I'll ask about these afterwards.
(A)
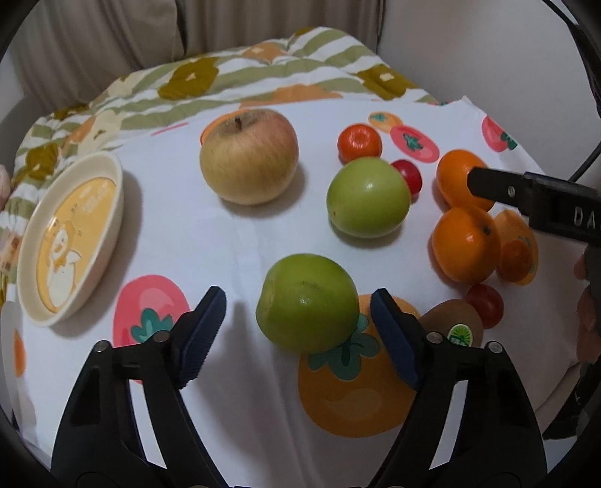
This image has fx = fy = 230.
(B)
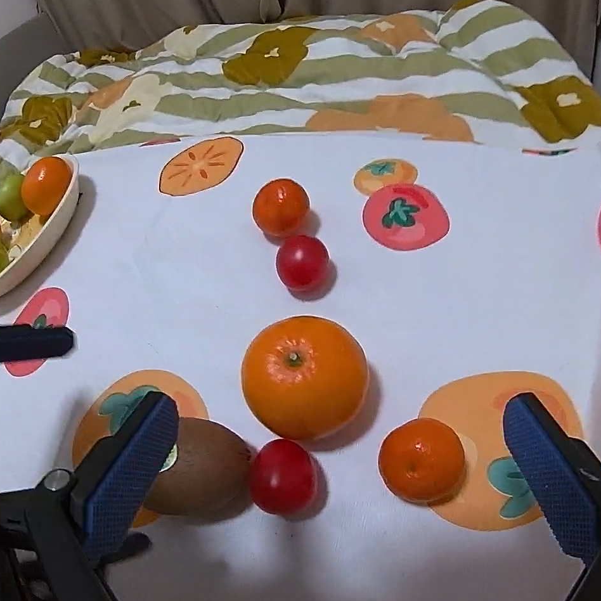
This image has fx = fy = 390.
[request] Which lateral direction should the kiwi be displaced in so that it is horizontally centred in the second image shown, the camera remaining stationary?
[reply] right
